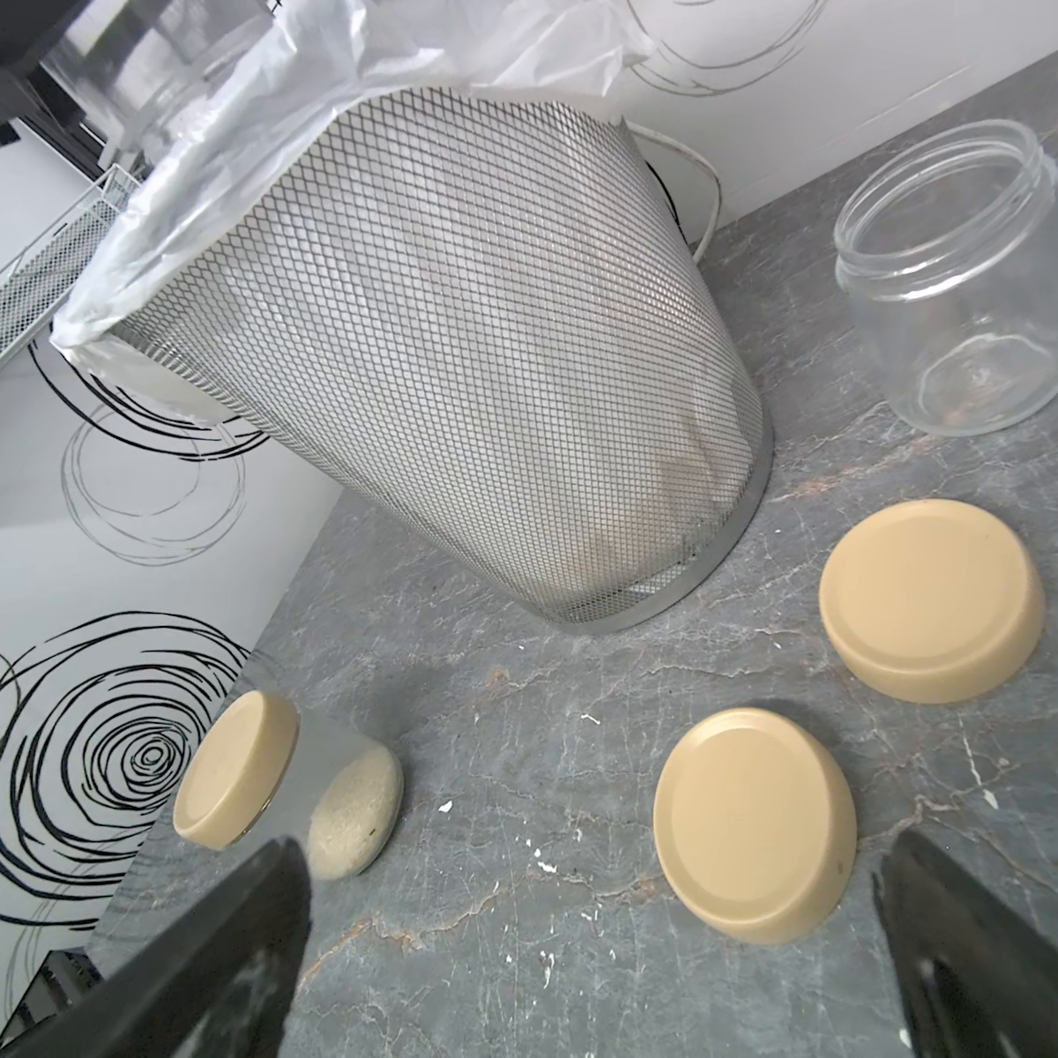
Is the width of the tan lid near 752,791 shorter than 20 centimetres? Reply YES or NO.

YES.

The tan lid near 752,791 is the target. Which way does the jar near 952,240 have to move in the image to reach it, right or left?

Left.

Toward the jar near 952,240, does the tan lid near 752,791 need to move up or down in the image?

Up.

